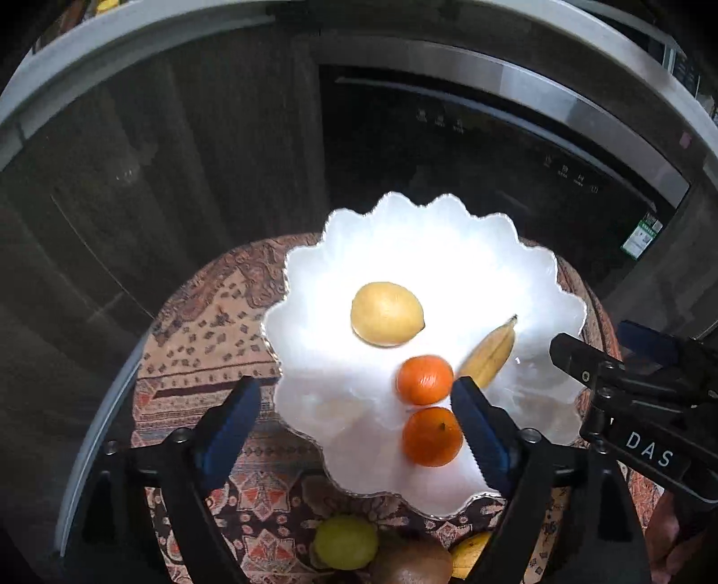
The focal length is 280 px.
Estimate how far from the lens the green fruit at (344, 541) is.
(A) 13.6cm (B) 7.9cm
(A) 13.6cm
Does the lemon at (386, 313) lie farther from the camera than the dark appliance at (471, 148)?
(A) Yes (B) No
(B) No
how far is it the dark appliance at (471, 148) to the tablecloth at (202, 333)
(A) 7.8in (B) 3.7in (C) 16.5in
(C) 16.5in
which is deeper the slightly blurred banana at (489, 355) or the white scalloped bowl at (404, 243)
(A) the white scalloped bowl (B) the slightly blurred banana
(A) the white scalloped bowl
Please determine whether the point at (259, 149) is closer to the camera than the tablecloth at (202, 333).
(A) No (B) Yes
(A) No
